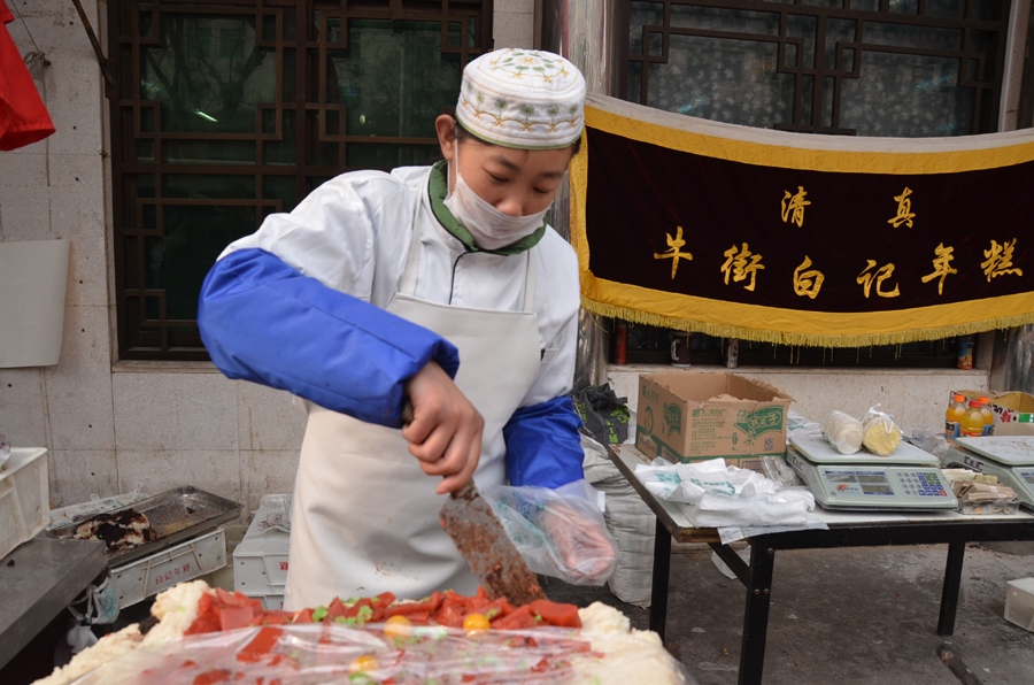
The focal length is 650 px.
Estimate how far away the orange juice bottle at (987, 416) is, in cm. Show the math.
Opposite edges: (985, 396), (989, 435)
True size ~ 19.0 cm
Apparent size = sqrt((989 - 985)**2 + (435 - 396)**2) = 39 px
Depth = focal length * true size / apparent size = 650 * 19.0 / 39 = 316.7 cm
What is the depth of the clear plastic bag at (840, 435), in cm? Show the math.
Opposite edges: (842, 411), (842, 454)
True size ~ 16.8 cm
Apparent size = 454 - 411 = 43 px
Depth = focal length * true size / apparent size = 650 * 16.8 / 43 = 254.0 cm
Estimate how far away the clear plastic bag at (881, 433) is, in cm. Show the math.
Opposite edges: (878, 403), (878, 455)
True size ~ 20.5 cm
Apparent size = 455 - 403 = 52 px
Depth = focal length * true size / apparent size = 650 * 20.5 / 52 = 256.2 cm
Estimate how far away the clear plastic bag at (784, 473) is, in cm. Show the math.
Opposite edges: (763, 455), (792, 486)
True size ~ 17.5 cm
Apparent size = sqrt((792 - 763)**2 + (486 - 455)**2) = 42 px
Depth = focal length * true size / apparent size = 650 * 17.5 / 42 = 270.8 cm
